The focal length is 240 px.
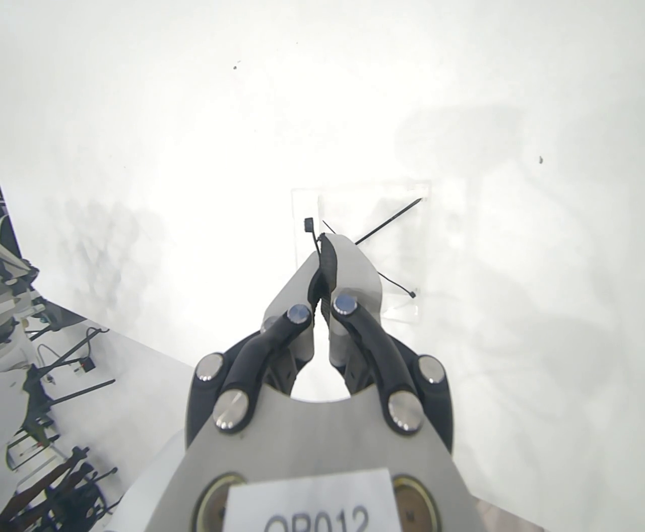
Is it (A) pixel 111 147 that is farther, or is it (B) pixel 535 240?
(A) pixel 111 147

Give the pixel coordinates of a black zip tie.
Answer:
(310,228)

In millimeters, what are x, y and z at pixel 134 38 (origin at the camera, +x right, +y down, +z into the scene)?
(-194, -219, 225)

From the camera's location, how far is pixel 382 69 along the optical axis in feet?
0.517

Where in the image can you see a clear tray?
(302, 194)

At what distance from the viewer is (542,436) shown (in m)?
0.173

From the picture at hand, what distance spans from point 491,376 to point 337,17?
11.44 inches

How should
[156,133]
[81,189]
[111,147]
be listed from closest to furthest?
[156,133] → [111,147] → [81,189]

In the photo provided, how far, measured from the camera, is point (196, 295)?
0.285 metres

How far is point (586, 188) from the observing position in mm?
135

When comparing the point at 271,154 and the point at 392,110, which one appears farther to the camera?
the point at 271,154

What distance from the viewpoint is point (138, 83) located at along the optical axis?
0.238m

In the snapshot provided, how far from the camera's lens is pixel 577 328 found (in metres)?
0.151

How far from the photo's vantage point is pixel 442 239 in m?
0.170

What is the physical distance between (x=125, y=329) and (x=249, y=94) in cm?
41.3

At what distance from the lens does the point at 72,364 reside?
239.8cm

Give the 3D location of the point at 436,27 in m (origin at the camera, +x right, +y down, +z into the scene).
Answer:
(0.069, -0.142, 0.141)

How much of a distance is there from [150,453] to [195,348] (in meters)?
3.311

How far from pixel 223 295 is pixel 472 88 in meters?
0.290
